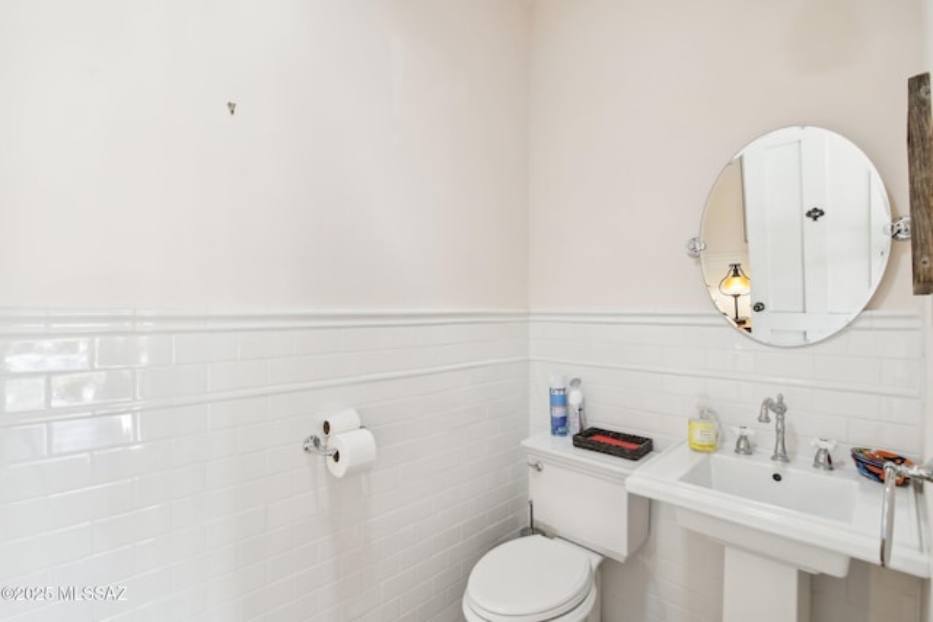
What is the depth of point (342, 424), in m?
1.366
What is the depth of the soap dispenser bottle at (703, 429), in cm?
151.1
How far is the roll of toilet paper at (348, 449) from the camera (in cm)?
132.3
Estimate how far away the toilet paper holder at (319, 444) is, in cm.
134.1
